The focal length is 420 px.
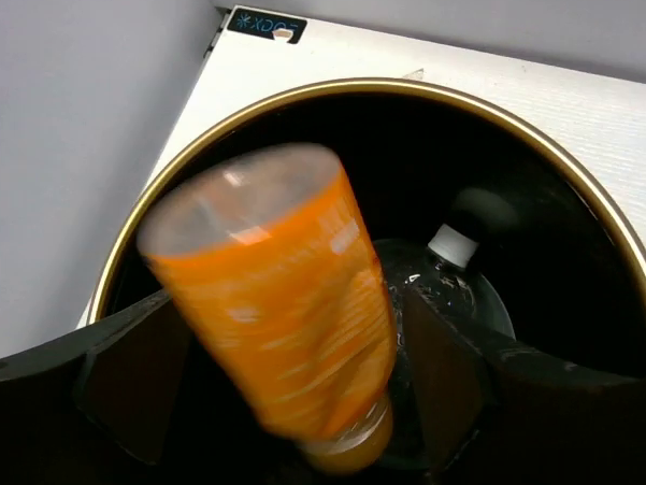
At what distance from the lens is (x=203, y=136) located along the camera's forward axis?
7.42 inches

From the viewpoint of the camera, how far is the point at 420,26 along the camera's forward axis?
0.455 m

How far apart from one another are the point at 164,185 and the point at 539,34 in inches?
15.16

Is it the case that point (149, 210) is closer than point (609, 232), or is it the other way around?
point (609, 232)

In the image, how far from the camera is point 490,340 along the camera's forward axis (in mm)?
93

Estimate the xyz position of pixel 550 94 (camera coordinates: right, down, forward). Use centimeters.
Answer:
(22.3, -14.5, 41.7)

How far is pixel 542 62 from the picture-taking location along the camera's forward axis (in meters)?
0.432

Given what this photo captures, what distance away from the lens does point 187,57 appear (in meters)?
0.567

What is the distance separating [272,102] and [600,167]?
0.345 metres

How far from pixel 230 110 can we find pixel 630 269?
1.541 feet

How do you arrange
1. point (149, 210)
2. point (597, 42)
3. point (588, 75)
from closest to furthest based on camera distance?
point (149, 210) < point (597, 42) < point (588, 75)

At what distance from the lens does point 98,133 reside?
48.5cm

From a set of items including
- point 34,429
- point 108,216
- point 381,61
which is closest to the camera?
point 34,429

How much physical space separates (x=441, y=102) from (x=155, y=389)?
0.463ft

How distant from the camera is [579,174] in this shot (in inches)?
5.68

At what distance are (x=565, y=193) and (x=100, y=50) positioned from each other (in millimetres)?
486

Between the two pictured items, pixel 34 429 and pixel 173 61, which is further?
pixel 173 61

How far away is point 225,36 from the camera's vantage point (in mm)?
547

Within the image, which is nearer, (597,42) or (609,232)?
(609,232)

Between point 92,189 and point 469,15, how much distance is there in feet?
1.508

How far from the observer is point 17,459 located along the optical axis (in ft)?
0.207

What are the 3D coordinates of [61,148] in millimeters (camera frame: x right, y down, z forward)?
(-285, -102, 450)

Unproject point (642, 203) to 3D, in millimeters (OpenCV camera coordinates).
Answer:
(280, -34, 374)
